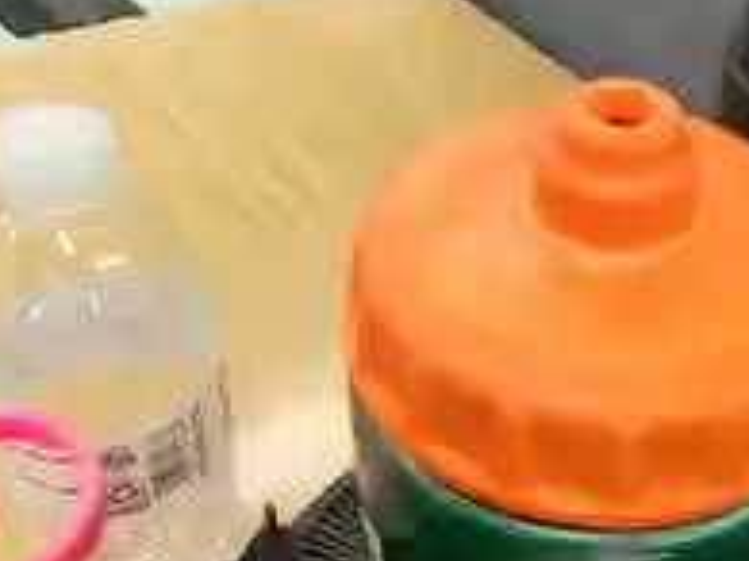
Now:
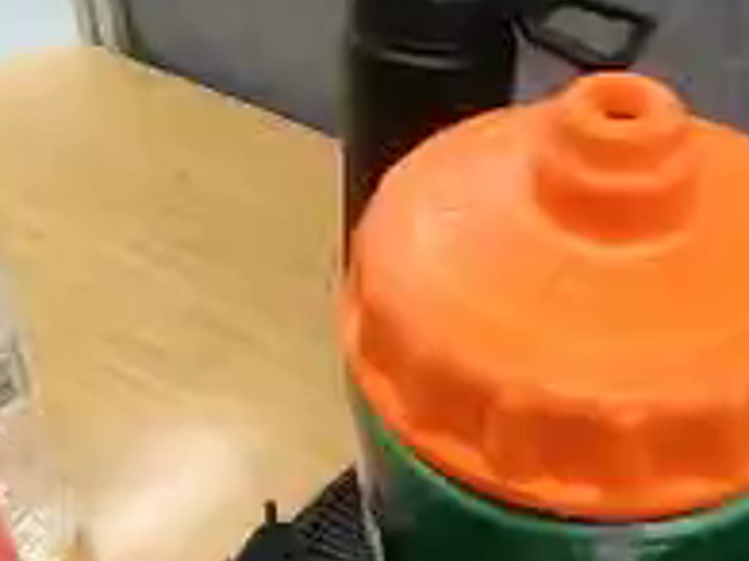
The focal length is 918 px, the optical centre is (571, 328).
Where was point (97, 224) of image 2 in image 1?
[376, 187]
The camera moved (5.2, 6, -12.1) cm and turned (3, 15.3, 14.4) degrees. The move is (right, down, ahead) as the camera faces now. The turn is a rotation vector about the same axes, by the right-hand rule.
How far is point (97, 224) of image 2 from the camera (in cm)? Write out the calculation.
In image 1: (376, 187)
Lens distortion: small
Corrected for the turn = (376, 187) rotated by (-3, -15.3, -14.4) degrees = (75, 314)
Shift in y = 314 - 224 = 90 px
Pixels from centre = 314 - 328 = -14 px
Depth = (focal length * move down - pixels from centre * move ahead) / shift = (918 * 6 - (-14) * (-12.1)) / 90 = (5508 - 169.4) / 90 = 5338.6 / 90 = 59.3 cm
